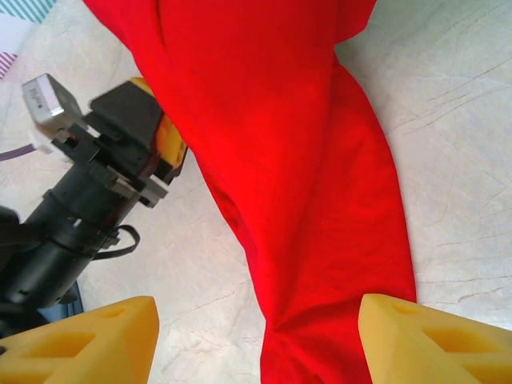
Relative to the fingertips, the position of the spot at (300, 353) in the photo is lower.
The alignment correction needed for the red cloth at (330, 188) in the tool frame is 0.06 metres right and 0.03 metres down.
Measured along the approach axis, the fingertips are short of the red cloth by 0.15 metres.
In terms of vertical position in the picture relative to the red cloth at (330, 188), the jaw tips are further down.
